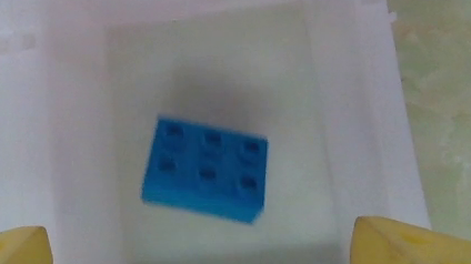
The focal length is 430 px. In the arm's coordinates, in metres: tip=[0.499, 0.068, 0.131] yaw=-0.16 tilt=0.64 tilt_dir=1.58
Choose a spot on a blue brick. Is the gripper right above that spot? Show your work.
Blue brick: pixel (204, 169)
Going straight down, the gripper lands at: (224, 206)
Offset right in the picture ≈ -0.007 m
Offset up in the picture ≈ 0.014 m
Picture right, in the arm's axes = (cos(yaw), sin(yaw)) = (cos(-0.16), sin(-0.16)) = (0.987, -0.159)
Picture up, in the arm's axes = (-sin(yaw), cos(yaw)) = (0.159, 0.987)
Move = offset right × picture right + offset up × picture up = -0.007 × (0.987, -0.159) + 0.014 × (0.159, 0.987) = (-0.005, 0.015) m
Goal = tip + move = (0.499, 0.068) + (-0.005, 0.015) = (0.494, 0.083) m
Length of the move = √((-0.005)² + 0.015²) = 0.016 m
Lined up (within 0.02 m)? 0.016 < 0.02, so yes
